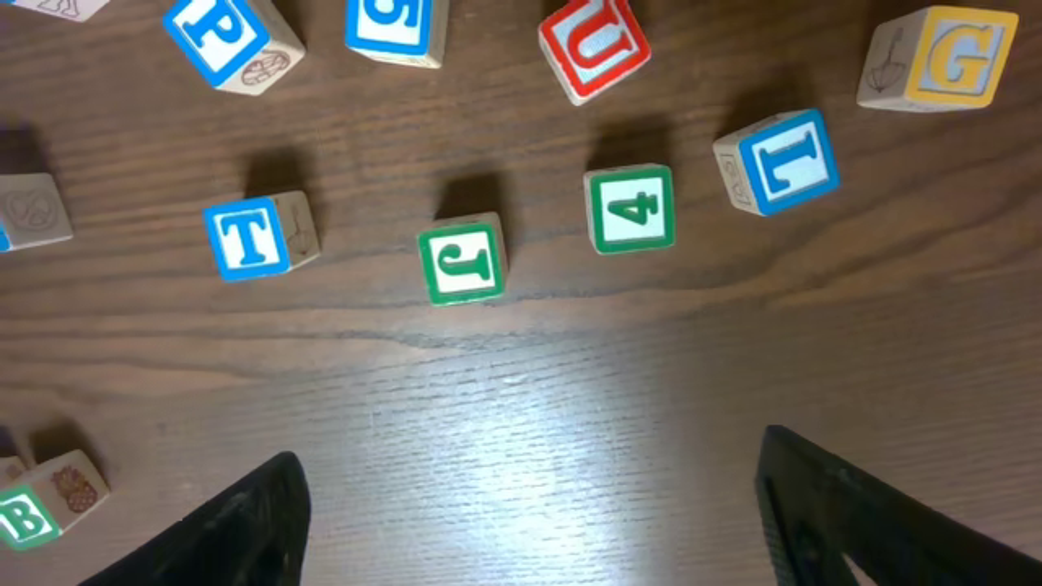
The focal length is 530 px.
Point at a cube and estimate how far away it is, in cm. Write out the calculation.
Location: (262, 233)
Opposite edges: (255, 199), (270, 275)
Size in pixels = √((270 − 255)² + (275 − 199)²) = 77 px
Real size ≈ 3.0 cm
Depth = focal length × real size ÷ size in pixels = 530 × 3.0 ÷ 77 = 20.6 cm
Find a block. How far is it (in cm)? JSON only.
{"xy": [938, 51], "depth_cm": 17.8}
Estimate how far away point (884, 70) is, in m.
0.193
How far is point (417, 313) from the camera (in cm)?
24.3
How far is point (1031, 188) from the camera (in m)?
0.215
